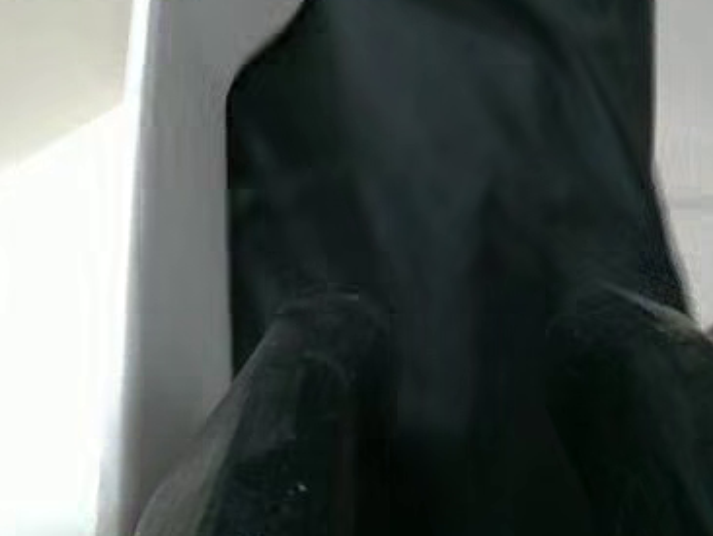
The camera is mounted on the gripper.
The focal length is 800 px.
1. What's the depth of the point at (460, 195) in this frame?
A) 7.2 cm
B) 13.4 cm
B) 13.4 cm
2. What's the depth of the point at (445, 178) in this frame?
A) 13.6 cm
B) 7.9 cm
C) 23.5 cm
A) 13.6 cm
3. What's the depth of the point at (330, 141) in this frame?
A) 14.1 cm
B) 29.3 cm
A) 14.1 cm
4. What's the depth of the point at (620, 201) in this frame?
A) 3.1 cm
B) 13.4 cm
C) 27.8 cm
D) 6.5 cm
B) 13.4 cm
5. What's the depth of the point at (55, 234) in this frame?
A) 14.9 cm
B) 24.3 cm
A) 14.9 cm
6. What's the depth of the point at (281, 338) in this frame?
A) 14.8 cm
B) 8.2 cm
B) 8.2 cm
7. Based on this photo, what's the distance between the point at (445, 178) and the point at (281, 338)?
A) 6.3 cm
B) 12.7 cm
A) 6.3 cm
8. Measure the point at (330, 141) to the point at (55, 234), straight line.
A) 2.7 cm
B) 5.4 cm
B) 5.4 cm
